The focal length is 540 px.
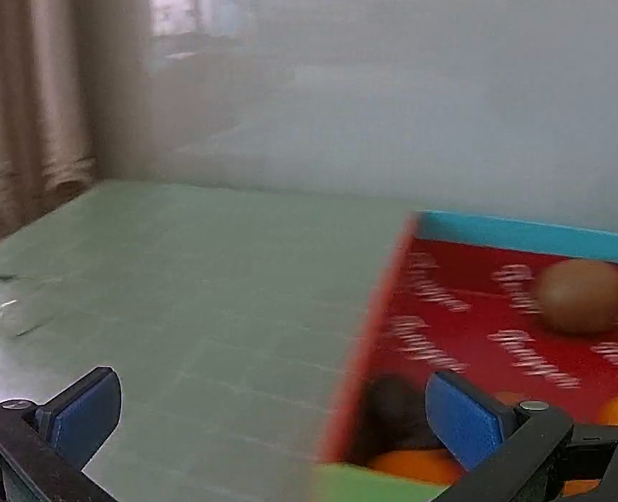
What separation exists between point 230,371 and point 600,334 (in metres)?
0.239

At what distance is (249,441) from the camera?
0.816 feet

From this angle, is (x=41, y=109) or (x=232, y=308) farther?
(x=41, y=109)

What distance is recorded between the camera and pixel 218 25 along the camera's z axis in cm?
56.2

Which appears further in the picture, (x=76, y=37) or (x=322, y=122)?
(x=76, y=37)

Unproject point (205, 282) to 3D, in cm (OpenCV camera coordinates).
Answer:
(-7.7, 2.3, 39.5)

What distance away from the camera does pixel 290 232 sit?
0.481 metres

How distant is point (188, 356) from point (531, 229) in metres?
0.240

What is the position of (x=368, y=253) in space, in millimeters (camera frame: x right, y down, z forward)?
(49, 2, 441)

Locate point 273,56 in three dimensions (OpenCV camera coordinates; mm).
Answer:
(-36, -210, 556)

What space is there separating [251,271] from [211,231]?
0.089 meters

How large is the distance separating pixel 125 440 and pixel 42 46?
0.518m

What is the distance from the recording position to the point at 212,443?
0.247 metres

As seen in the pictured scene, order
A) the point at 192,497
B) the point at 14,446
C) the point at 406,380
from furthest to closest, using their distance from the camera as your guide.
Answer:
the point at 406,380, the point at 192,497, the point at 14,446

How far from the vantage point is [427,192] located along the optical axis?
558mm

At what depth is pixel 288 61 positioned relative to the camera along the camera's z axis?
554 mm

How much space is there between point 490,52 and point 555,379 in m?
0.335

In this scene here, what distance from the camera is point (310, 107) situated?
0.566 metres

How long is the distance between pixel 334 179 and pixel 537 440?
515mm

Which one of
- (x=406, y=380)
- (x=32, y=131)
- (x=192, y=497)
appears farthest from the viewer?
(x=32, y=131)

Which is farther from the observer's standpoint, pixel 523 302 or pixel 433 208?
pixel 433 208

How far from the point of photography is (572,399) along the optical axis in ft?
0.872

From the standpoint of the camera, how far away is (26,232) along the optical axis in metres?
0.485
